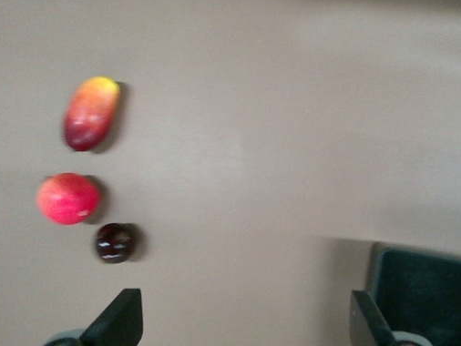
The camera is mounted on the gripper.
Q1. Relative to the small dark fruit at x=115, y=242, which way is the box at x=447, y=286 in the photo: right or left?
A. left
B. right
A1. B

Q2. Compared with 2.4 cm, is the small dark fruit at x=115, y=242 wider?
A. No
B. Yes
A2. B

